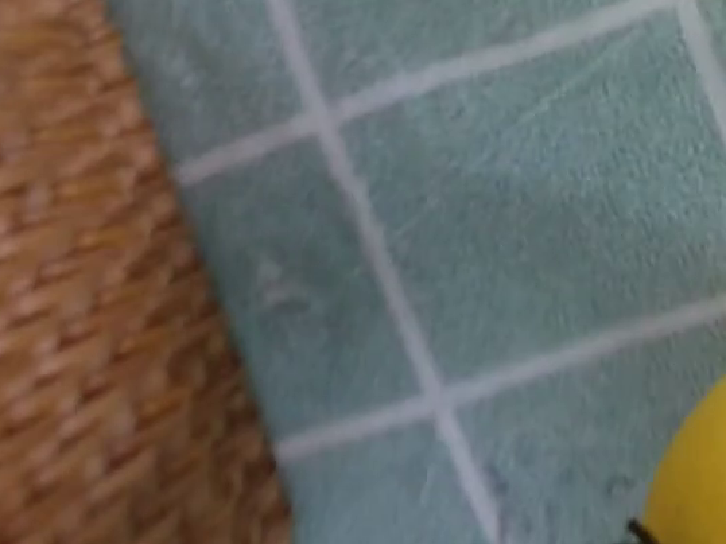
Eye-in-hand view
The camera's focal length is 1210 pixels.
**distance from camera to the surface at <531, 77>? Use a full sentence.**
In this image, the depth of the surface at <531, 77> is roughly 16.2 centimetres.

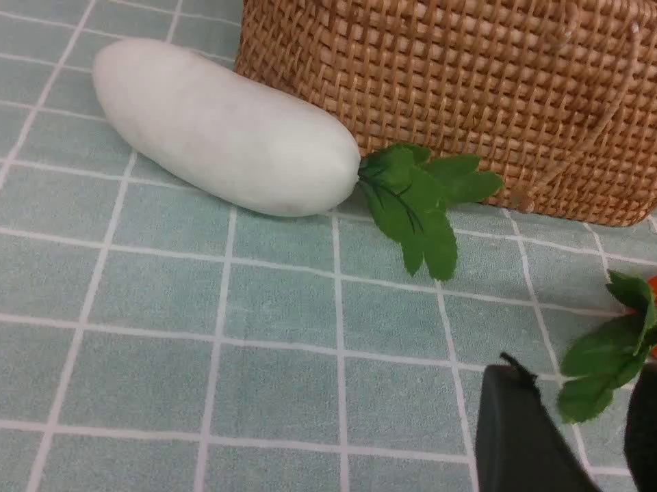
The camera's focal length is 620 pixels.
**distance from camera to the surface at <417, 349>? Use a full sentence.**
In this image, the depth of the surface at <417, 349> is roughly 26.3 centimetres.

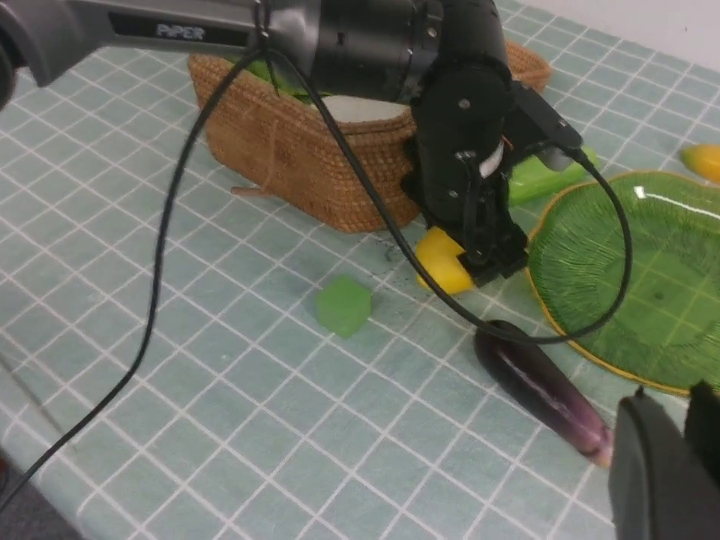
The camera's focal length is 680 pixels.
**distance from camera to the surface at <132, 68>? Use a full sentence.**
In this image, the depth of the surface at <132, 68> is roughly 88.5 centimetres.

